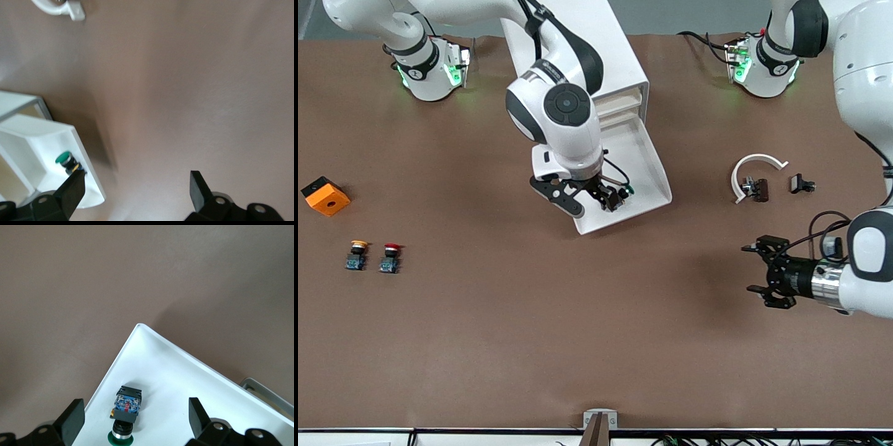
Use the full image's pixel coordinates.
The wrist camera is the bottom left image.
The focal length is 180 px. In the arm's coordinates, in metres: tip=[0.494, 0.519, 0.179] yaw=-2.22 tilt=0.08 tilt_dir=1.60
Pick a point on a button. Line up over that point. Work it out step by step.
Button: at (126, 407)
Where the gripper would land: (144, 364)
Gap right in the image ≈ -0.024 m
Gap up in the image ≈ -0.052 m
Image right, in the arm's axes = (cos(yaw), sin(yaw)) = (cos(-2.22), sin(-2.22)) = (-0.605, -0.797)
Image up, in the arm's axes = (-sin(yaw), cos(yaw)) = (0.797, -0.605)
Move = gap right × image right + gap up × image up = -0.024 × (-0.605, -0.797) + (-0.052) × (0.797, -0.605) = (-0.027, 0.051) m
Target = tip + move = (0.494, 0.519) + (-0.027, 0.051) = (0.467, 0.570) m
Length of the move = √((-0.027)² + 0.051²) = 0.058 m
Lined up to begin with (within 0.02 m)? 0.058 ≥ 0.02, so no
